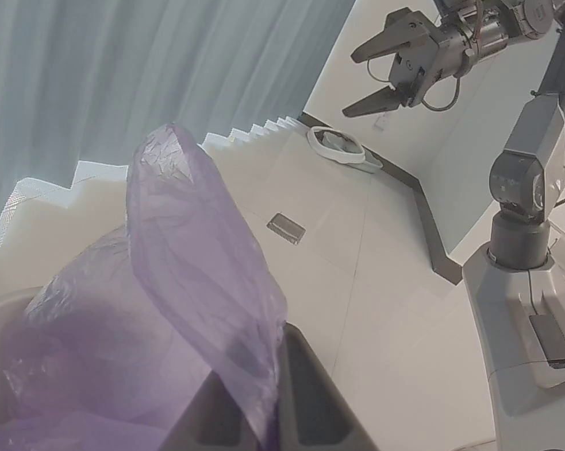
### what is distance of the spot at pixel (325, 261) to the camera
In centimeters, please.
96.2 centimeters, roughly.

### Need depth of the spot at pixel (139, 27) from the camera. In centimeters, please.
The camera is 55.2 centimeters from the spot at pixel (139, 27).

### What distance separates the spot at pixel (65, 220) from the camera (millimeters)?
It's 609 millimeters away.

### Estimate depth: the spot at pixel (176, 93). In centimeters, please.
82.5 centimeters from the camera.

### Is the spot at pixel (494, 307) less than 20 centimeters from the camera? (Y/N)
N

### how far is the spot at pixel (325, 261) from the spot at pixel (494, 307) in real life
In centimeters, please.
It's about 64.6 centimeters.

